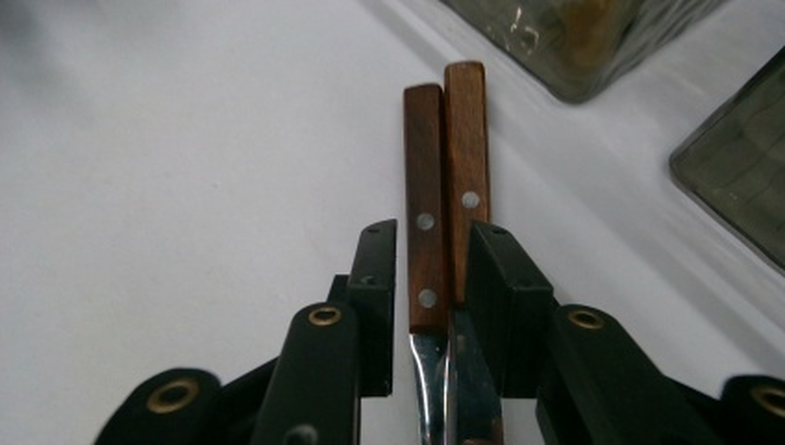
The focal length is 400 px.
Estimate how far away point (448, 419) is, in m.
0.12
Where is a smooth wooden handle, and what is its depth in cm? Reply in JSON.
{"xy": [423, 104], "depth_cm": 15.6}
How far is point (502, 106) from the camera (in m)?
0.17
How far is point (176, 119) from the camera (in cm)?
17.8
